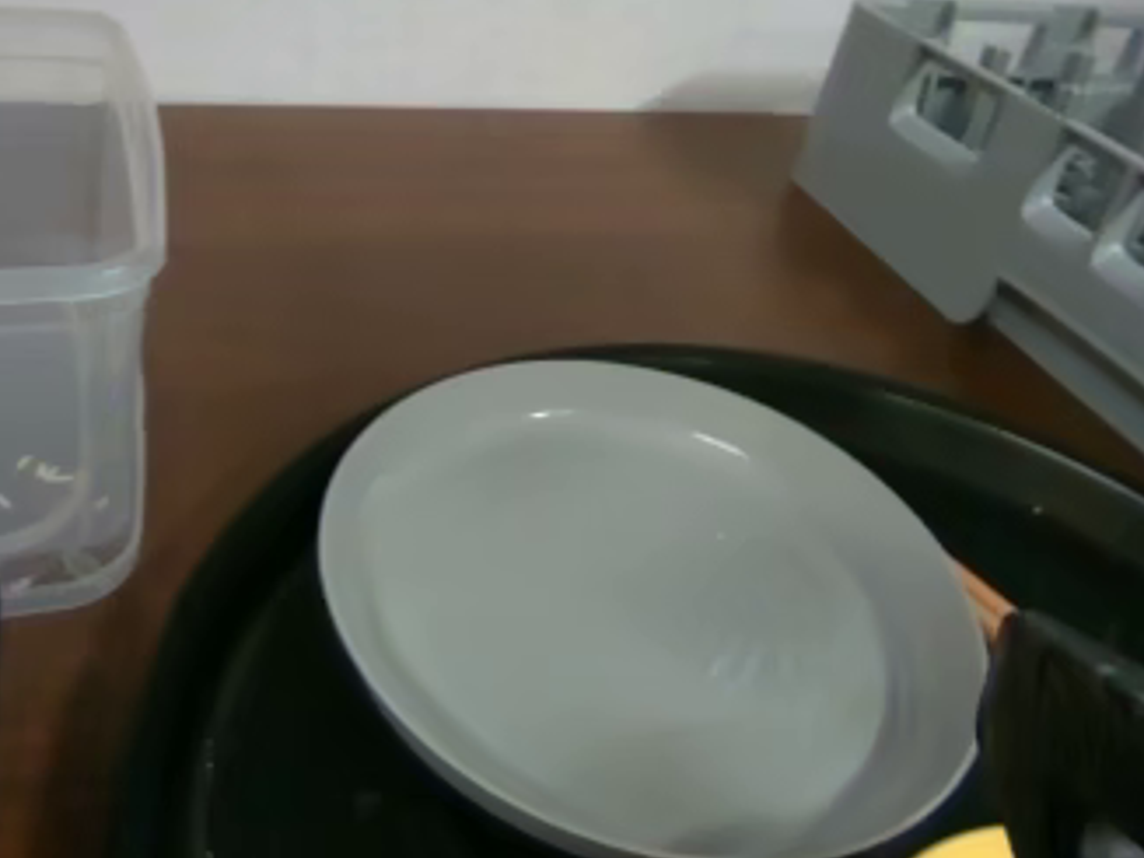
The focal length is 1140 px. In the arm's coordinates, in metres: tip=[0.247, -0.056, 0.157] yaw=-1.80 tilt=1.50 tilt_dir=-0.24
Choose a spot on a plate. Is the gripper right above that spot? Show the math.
Plate: at (652, 611)
Going straight down, the gripper lands: below the image
Gap right in the image ≈ 0.087 m
Gap up in the image ≈ 0.178 m
Image right, in the arm's axes = (cos(yaw), sin(yaw)) = (cos(-1.80), sin(-1.80)) = (-0.227, -0.974)
Image up, in the arm's axes = (-sin(yaw), cos(yaw)) = (0.974, -0.227)
Move = gap right × image right + gap up × image up = 0.087 × (-0.227, -0.974) + 0.178 × (0.974, -0.227) = (0.154, -0.125) m
Goal = tip + move = (0.247, -0.056) + (0.154, -0.125) = (0.401, -0.181) m
Distance to move = √(0.154² + (-0.125)²) = 0.198 m
Lined up (within 0.02 m)? 0.198 ≥ 0.02, so no
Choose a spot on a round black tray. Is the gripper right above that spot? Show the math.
Round black tray: at (285, 807)
Going straight down, the gripper lands: below the image
Gap right in the image ≈ -0.014 m
Gap up in the image ≈ 0.105 m
Image right, in the arm's axes = (cos(yaw), sin(yaw)) = (cos(-1.80), sin(-1.80)) = (-0.227, -0.974)
Image up, in the arm's axes = (-sin(yaw), cos(yaw)) = (0.974, -0.227)
Move = gap right × image right + gap up × image up = -0.014 × (-0.227, -0.974) + 0.105 × (0.974, -0.227) = (0.105, -0.010) m
Goal = tip + move = (0.247, -0.056) + (0.105, -0.010) = (0.352, -0.066) m
Distance to move = √(0.105² + (-0.010)²) = 0.105 m
Lined up (within 0.02 m)? 0.105 ≥ 0.02, so no
